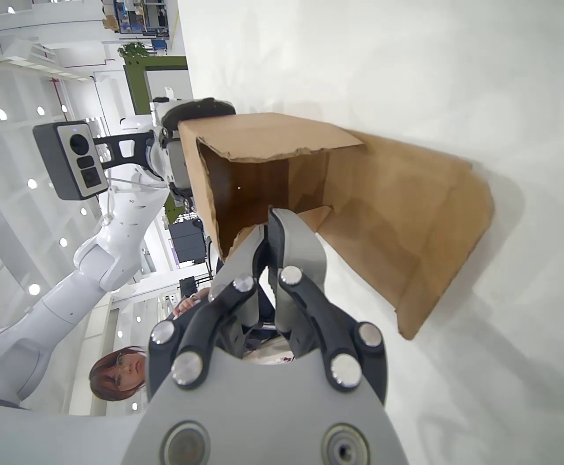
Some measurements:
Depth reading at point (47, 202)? 434.9 centimetres.
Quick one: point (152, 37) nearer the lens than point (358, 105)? Nope.
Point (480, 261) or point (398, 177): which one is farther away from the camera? Point (398, 177).
